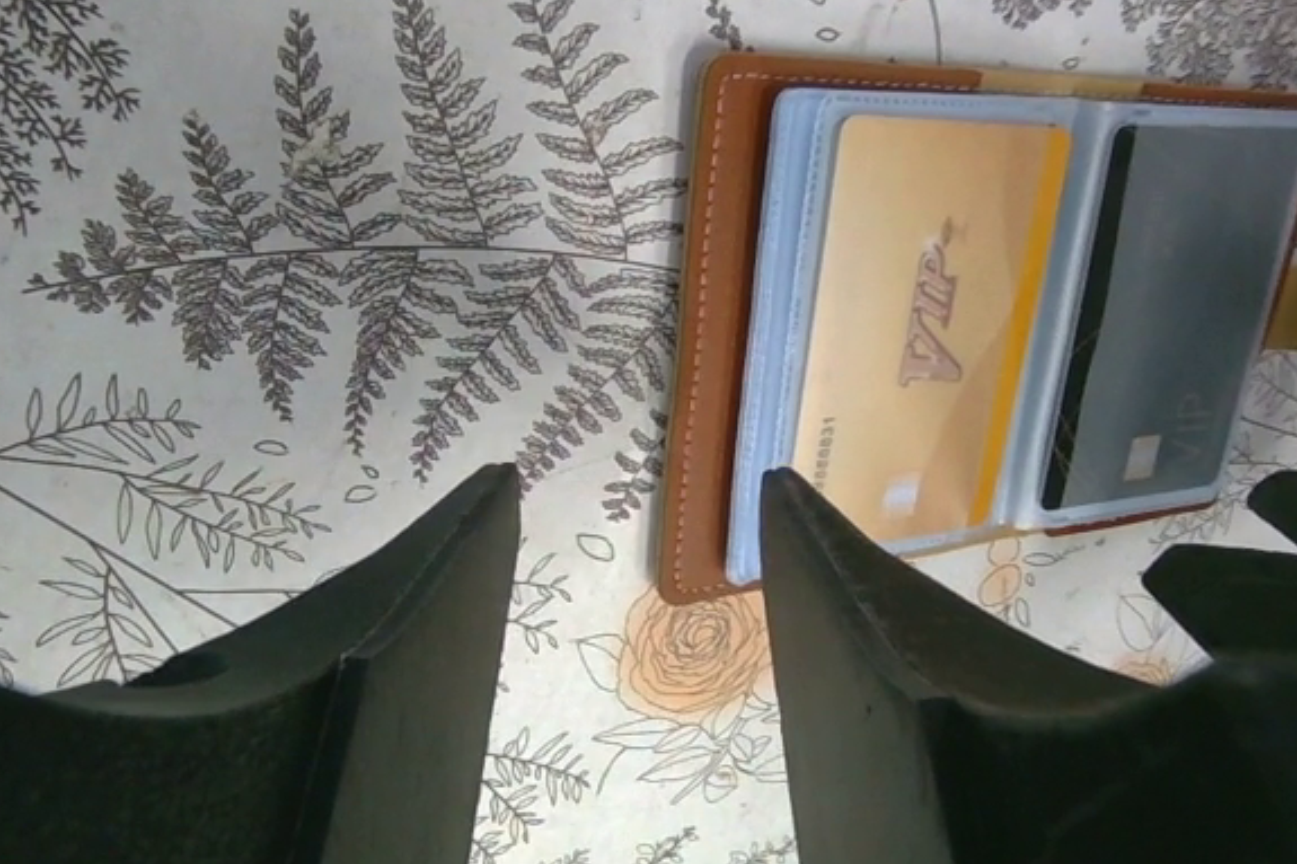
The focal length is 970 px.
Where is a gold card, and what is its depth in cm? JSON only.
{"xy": [946, 186], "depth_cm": 17.7}
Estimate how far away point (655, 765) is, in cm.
21.0
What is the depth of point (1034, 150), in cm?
18.2
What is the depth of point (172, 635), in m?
0.159
